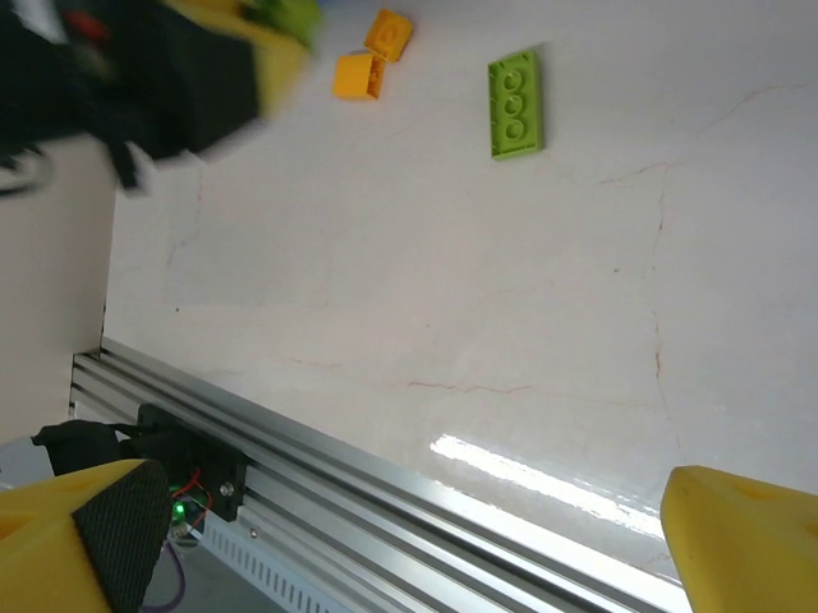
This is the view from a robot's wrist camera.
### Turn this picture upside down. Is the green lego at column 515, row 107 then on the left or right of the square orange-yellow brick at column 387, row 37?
Left

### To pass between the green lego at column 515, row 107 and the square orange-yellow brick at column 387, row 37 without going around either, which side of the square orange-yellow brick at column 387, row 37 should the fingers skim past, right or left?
Right

